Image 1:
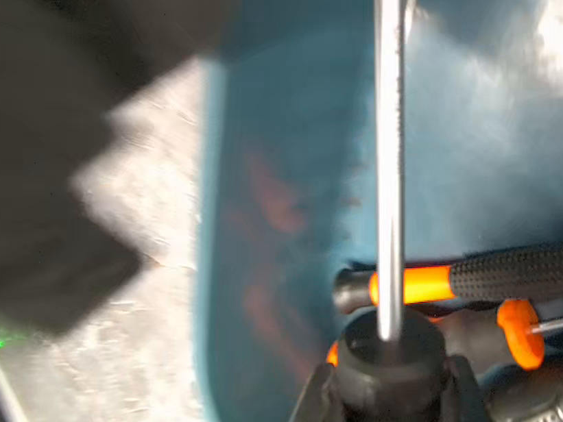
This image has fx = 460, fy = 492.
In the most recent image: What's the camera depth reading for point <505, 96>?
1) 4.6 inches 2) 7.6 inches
1
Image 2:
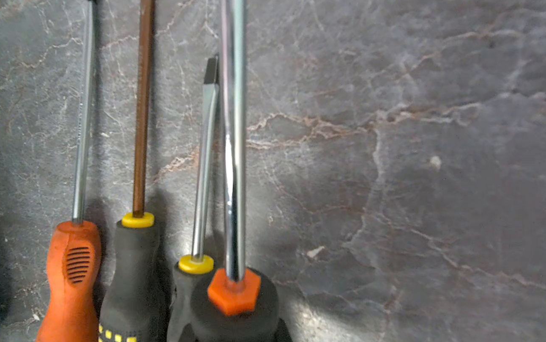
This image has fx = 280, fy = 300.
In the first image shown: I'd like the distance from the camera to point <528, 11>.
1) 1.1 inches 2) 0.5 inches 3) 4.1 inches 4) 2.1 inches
3
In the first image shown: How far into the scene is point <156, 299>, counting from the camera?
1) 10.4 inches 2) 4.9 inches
1
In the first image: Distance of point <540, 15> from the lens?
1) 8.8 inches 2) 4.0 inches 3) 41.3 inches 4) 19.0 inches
2
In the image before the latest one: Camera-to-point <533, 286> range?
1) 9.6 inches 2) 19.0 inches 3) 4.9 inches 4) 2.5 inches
3
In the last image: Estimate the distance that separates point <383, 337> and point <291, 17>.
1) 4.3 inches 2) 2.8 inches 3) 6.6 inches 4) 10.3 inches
1
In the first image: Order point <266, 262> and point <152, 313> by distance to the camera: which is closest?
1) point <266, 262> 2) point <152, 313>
1
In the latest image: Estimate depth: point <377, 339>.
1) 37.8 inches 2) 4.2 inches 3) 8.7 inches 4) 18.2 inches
2
